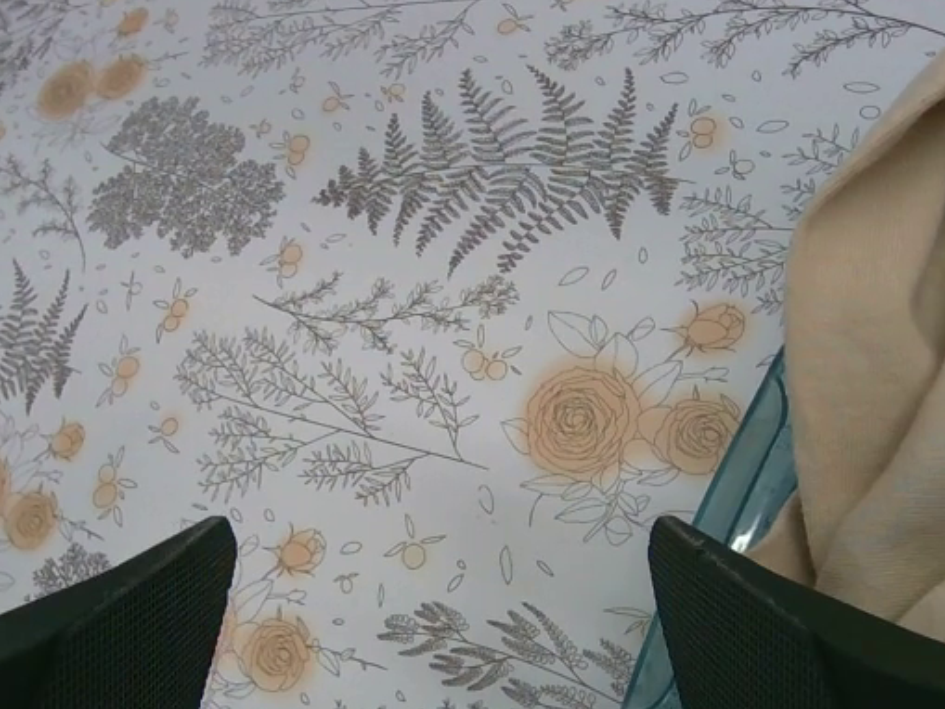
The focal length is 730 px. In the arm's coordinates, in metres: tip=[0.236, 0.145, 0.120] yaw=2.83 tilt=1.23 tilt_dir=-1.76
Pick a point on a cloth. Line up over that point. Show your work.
Cloth: at (914, 260)
Going straight down, the gripper lands at: (550, 597)
Error right in the image ≈ 0.092 m
Error up in the image ≈ 0.042 m
Image right, in the arm's axes = (cos(yaw), sin(yaw)) = (cos(2.83), sin(2.83)) = (-0.952, 0.307)
Image up, in the arm's axes = (-sin(yaw), cos(yaw)) = (-0.307, -0.952)
Move = error right × image right + error up × image up = 0.092 × (-0.952, 0.307) + 0.042 × (-0.307, -0.952) = (-0.100, -0.012) m
New position = tip + move = (0.236, 0.145) + (-0.100, -0.012) = (0.136, 0.133) m
Length of the move = √((-0.100)² + (-0.012)²) = 0.101 m
Already lined up (within 0.02 m)? 0.101 ≥ 0.02, so no
